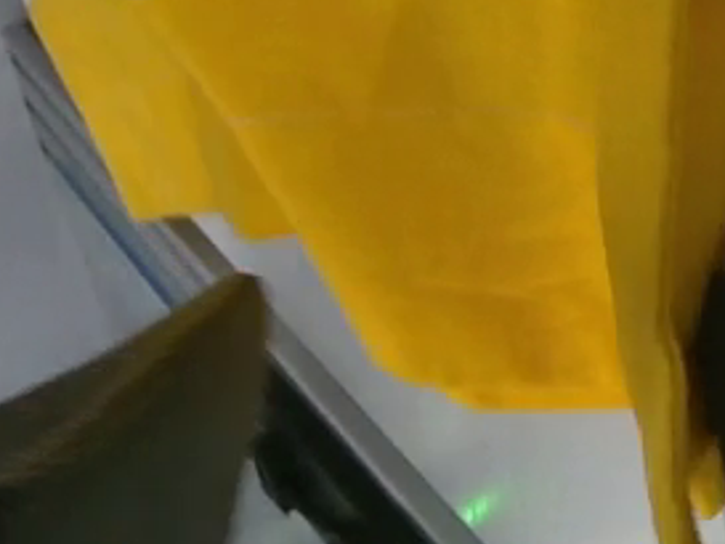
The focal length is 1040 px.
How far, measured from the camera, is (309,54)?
16.3 centimetres

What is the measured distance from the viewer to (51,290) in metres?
0.627

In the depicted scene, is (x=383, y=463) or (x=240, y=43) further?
(x=383, y=463)

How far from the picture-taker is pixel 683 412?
0.128 metres

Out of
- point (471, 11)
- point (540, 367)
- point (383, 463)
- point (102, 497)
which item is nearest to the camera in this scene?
point (102, 497)

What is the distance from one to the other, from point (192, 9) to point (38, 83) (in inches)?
12.37

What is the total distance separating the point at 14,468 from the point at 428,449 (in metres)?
0.203

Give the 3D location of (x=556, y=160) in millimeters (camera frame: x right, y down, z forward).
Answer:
(26, -15, 139)

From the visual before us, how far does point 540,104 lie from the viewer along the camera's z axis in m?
0.136

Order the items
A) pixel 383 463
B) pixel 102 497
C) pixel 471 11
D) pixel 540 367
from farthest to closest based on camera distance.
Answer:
pixel 383 463, pixel 540 367, pixel 471 11, pixel 102 497

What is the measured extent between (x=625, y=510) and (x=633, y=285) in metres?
0.092

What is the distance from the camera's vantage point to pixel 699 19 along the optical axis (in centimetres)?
10.4

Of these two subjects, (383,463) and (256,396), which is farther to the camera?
(383,463)

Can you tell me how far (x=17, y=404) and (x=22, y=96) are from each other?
1.495 feet

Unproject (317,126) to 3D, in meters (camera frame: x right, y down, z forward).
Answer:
(-0.007, -0.023, 0.165)

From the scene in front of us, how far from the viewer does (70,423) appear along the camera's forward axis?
0.096 meters

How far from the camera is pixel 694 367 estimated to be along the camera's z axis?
0.446 ft

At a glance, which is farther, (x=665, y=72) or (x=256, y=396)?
(x=256, y=396)

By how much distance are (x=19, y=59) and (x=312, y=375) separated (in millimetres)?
236

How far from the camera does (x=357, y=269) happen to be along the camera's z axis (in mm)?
169

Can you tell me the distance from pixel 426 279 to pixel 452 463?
11.8 centimetres

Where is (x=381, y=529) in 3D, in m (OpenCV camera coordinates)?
(0.007, 0.079, 0.334)

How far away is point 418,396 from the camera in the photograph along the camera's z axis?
0.875 feet
